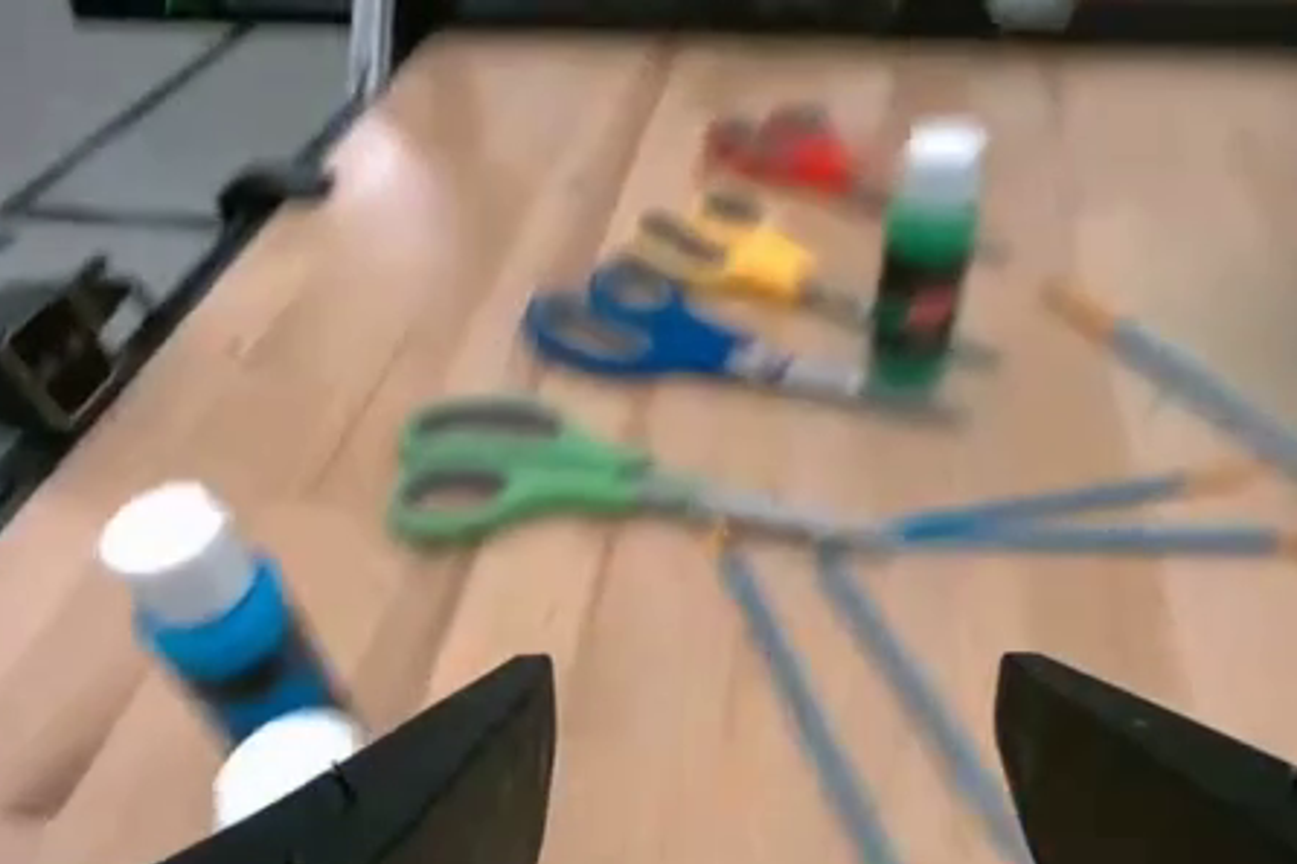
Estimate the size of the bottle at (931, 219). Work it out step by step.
True size ~ 10.4 cm
Endpoints: (909, 392), (944, 121)
Size in pixels = sqrt((944 - 909)**2 + (392 - 121)**2) = 273 px
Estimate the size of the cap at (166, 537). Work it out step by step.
True size ~ 3.3 cm
Endpoints: (134, 498), (225, 610)
Size in pixels = sqrt((225 - 134)**2 + (610 - 498)**2) = 144 px
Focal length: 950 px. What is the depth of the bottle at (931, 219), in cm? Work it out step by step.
Depth = focal length * true size / size in pixels = 950 * 10.4 / 273 = 36.2 cm
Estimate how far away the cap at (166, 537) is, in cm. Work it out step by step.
Depth = focal length * true size / size in pixels = 950 * 3.3 / 144 = 21.8 cm
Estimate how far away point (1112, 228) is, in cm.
47.2
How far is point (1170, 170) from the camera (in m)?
0.508
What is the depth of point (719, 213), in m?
0.482
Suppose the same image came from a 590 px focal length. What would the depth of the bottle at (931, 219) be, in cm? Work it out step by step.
Depth = focal length * true size / size in pixels = 590 * 10.4 / 273 = 22.5 cm
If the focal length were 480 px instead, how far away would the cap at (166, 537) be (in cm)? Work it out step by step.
Depth = focal length * true size / size in pixels = 480 * 3.3 / 144 = 11.0 cm
